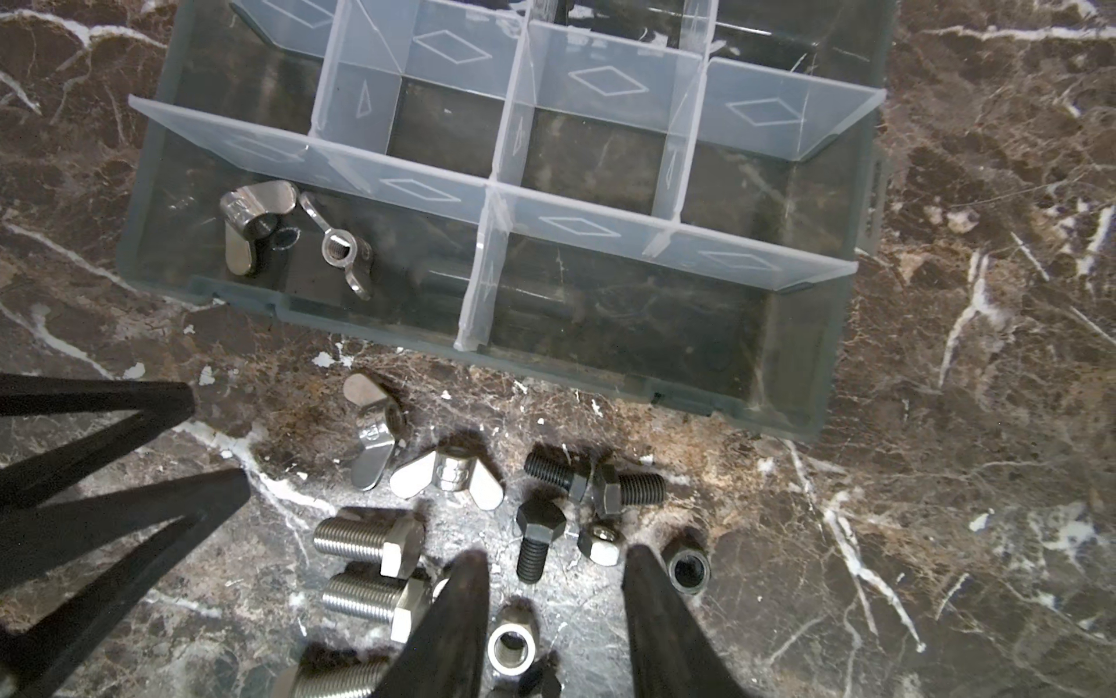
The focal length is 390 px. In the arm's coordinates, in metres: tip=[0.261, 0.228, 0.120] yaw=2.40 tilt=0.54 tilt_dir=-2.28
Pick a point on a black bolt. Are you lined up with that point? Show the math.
Black bolt: at (535, 541)
Where the gripper would land: (562, 472)
Error right in the image ~ -0.013 m
Error up in the image ~ -0.031 m
Image right, in the arm's axes = (cos(yaw), sin(yaw)) = (cos(2.40), sin(2.40)) = (-0.737, 0.675)
Image up, in the arm's axes = (-sin(yaw), cos(yaw)) = (-0.675, -0.737)
Move = error right * image right + error up * image up = -0.013 * (-0.737, 0.675) + (-0.031) * (-0.675, -0.737) = (0.031, 0.014) m
Goal = tip + move = (0.261, 0.228) + (0.031, 0.014) = (0.292, 0.242) m
Distance to move = sqrt(0.031**2 + 0.014**2) = 0.034 m
Lined up (within 0.02 m)? 0.034 >= 0.02, so no
